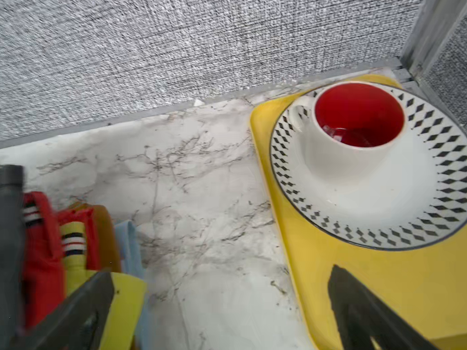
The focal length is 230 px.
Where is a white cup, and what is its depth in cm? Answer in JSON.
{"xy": [357, 128], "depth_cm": 27.5}
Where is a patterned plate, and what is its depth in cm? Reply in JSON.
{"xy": [452, 186], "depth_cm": 23.1}
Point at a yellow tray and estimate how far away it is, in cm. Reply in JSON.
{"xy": [430, 291], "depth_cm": 21.3}
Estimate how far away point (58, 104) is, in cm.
40.6
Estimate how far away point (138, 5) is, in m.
0.303
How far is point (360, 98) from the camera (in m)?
0.250
